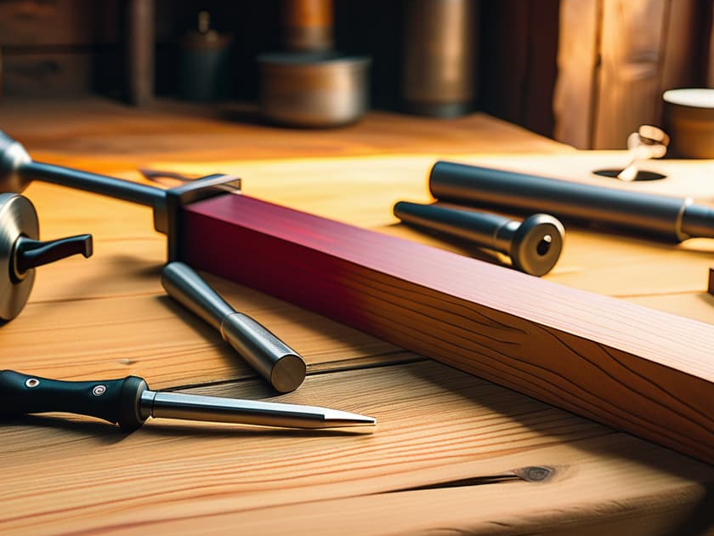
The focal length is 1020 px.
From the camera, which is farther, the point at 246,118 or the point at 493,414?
the point at 246,118

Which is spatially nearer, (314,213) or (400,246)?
(400,246)

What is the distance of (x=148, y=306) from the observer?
2.71 feet

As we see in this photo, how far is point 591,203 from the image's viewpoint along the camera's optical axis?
1039mm

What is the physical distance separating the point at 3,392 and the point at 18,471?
76mm

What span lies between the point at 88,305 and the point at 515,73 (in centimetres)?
121

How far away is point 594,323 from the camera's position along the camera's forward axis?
0.65 meters

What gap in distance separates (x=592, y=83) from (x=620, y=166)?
45 cm

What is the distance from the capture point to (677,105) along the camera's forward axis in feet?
4.57

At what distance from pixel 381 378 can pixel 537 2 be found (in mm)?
1222

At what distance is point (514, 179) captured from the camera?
3.56 feet

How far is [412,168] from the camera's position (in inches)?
54.0

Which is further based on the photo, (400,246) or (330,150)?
(330,150)

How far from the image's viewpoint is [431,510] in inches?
20.6

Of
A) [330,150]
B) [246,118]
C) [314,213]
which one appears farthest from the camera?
[246,118]

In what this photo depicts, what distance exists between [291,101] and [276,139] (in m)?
0.11

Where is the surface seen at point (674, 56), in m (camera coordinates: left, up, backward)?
(-0.54, 0.36, -1.78)

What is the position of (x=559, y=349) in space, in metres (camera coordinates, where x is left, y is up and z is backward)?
(-0.12, -0.05, -0.64)

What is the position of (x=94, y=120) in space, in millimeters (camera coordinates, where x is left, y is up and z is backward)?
(444, 250, -1709)

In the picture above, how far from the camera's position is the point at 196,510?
0.51 metres

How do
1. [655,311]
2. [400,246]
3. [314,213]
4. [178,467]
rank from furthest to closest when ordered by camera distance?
[314,213] > [400,246] > [655,311] > [178,467]

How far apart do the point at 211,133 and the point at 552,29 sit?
0.59 meters

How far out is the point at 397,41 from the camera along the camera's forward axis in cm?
205
